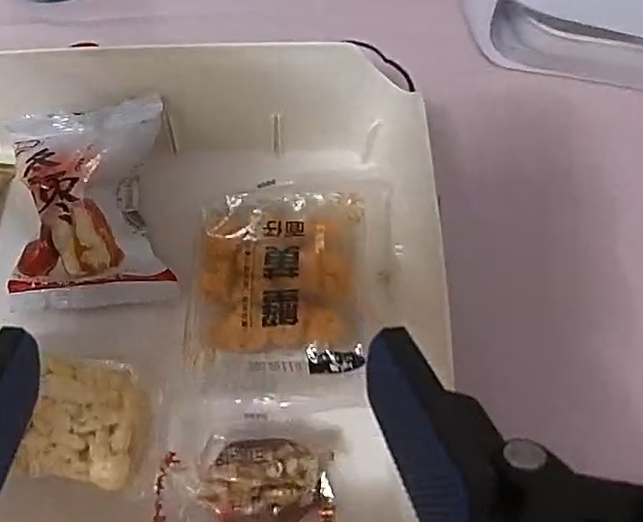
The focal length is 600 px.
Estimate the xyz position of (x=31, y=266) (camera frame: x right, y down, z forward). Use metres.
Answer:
(-0.145, 0.005, 0.273)

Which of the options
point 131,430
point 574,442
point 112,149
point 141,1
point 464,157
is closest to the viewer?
point 131,430

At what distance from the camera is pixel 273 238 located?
0.900 ft

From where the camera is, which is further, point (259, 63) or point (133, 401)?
point (259, 63)

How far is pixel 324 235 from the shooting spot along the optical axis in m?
0.28

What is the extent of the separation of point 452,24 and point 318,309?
253 millimetres

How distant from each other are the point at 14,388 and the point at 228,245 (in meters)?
0.18

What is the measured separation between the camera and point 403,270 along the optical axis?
0.893ft

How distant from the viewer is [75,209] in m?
0.26

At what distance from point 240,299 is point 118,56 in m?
0.13

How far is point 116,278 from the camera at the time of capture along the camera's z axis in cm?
27.7

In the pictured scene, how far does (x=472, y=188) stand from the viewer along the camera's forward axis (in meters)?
0.35

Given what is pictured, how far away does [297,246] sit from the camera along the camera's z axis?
0.892 ft

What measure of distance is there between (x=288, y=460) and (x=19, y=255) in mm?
188

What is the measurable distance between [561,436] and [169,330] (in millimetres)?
216

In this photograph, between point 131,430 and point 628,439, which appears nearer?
point 131,430

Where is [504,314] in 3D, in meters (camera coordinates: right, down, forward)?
(0.102, 0.031, 0.317)

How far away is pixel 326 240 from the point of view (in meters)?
0.27

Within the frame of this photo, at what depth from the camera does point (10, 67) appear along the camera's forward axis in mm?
263

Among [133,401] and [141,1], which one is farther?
[141,1]

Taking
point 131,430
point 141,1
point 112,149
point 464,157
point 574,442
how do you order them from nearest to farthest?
1. point 131,430
2. point 112,149
3. point 574,442
4. point 464,157
5. point 141,1

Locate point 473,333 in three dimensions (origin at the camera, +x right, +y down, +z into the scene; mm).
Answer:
(82, 40, 311)

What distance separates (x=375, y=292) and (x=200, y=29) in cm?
23.1
